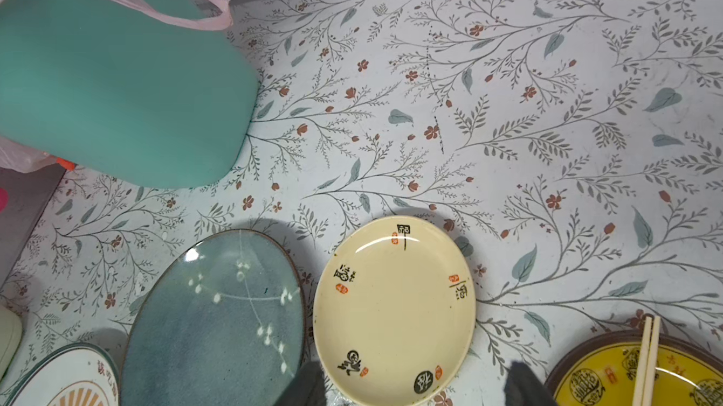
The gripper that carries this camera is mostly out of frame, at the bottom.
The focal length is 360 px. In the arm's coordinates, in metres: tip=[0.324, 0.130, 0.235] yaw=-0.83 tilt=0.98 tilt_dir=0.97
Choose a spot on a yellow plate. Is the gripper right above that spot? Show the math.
Yellow plate: at (395, 296)
Spot straight below the gripper: (509, 382)
Error right in the picture ≈ -0.096 m
Error up in the picture ≈ 0.066 m
Picture right, in the arm's axes = (cos(yaw), sin(yaw)) = (cos(-0.83), sin(-0.83)) = (0.675, -0.738)
Picture up, in the arm's axes = (-sin(yaw), cos(yaw)) = (0.738, 0.675)
Move = error right × picture right + error up × picture up = -0.096 × (0.675, -0.738) + 0.066 × (0.738, 0.675) = (-0.016, 0.115) m
Target = tip + move = (0.324, 0.130) + (-0.016, 0.115) = (0.308, 0.245) m
Distance to move = √((-0.016)² + 0.115²) = 0.116 m
Lined up (within 0.02 m)? 0.116 ≥ 0.02, so no
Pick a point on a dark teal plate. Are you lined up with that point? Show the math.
Dark teal plate: at (215, 341)
Spot straight below the gripper: (509, 382)
Error right in the picture ≈ -0.289 m
Error up in the picture ≈ 0.032 m
Picture right, in the arm's axes = (cos(yaw), sin(yaw)) = (cos(-0.83), sin(-0.83)) = (0.675, -0.738)
Picture up, in the arm's axes = (-sin(yaw), cos(yaw)) = (0.738, 0.675)
Move = error right × picture right + error up × picture up = -0.289 × (0.675, -0.738) + 0.032 × (0.738, 0.675) = (-0.171, 0.235) m
Target = tip + move = (0.324, 0.130) + (-0.171, 0.235) = (0.153, 0.365) m
Distance to move = √((-0.171)² + 0.235²) = 0.291 m
Lined up (within 0.02 m)? 0.291 ≥ 0.02, so no
